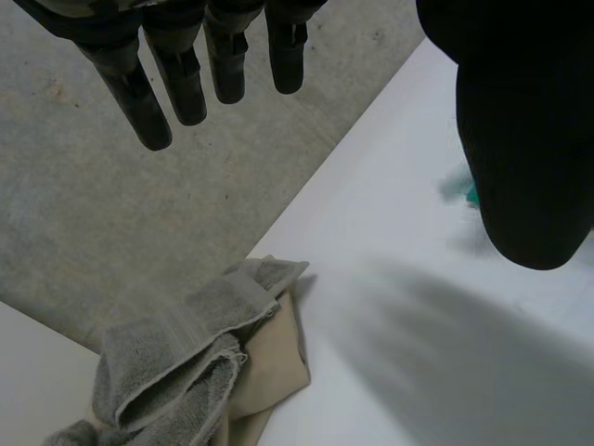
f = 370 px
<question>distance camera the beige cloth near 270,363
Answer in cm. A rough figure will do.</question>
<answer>Somewhere near 30 centimetres.</answer>
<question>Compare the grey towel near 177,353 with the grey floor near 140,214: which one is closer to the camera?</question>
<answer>The grey towel sits closer.</answer>
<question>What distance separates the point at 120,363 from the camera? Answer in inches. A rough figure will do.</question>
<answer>About 12 inches.</answer>
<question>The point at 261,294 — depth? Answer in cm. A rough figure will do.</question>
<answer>36 centimetres or so.</answer>
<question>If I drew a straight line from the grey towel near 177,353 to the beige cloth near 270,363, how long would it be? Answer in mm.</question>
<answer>Roughly 85 millimetres in a straight line.</answer>
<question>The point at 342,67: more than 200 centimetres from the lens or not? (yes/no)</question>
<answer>No.</answer>
